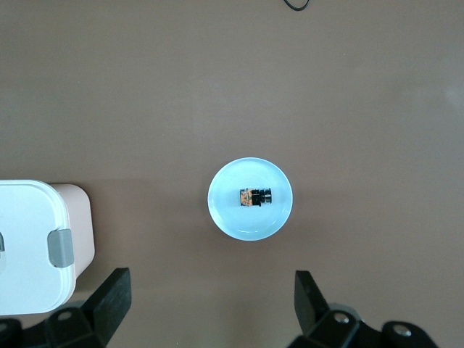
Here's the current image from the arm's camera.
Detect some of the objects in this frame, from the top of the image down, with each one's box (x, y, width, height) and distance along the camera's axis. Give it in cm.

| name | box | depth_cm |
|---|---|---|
| light blue plate | [208, 157, 85, 84] | 63.4 |
| white plastic container | [0, 180, 94, 135] | 47.3 |

